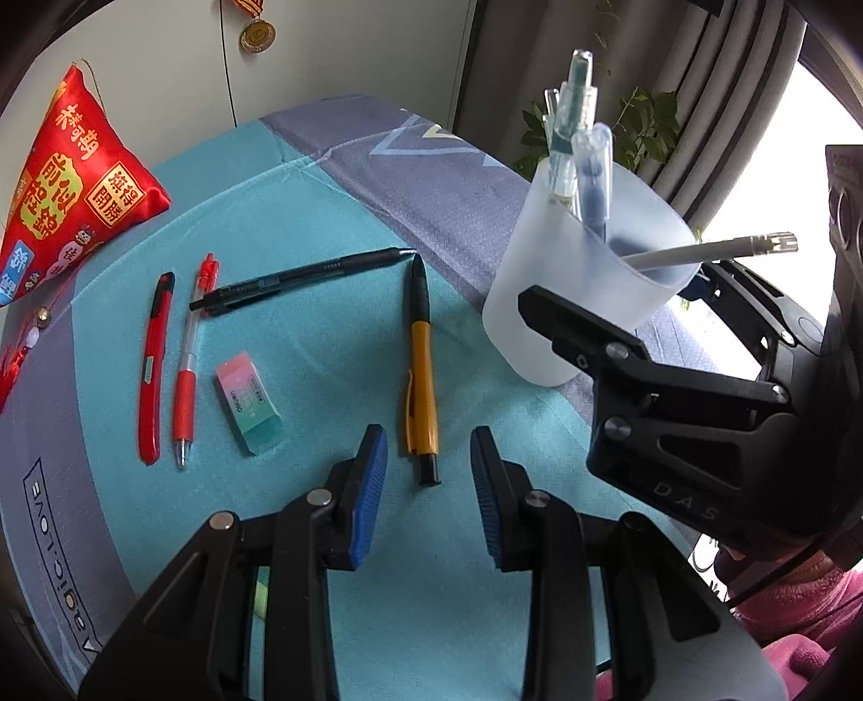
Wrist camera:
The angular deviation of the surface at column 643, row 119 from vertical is 10 degrees.
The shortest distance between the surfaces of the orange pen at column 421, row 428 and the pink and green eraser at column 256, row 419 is 5.4cm.
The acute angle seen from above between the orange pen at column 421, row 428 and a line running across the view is 87 degrees.
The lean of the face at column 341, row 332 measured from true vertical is 90 degrees.
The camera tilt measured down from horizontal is 60 degrees.
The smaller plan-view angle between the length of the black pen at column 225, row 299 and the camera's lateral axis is 24 degrees.
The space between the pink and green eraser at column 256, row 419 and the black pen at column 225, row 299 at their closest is 3.3cm.
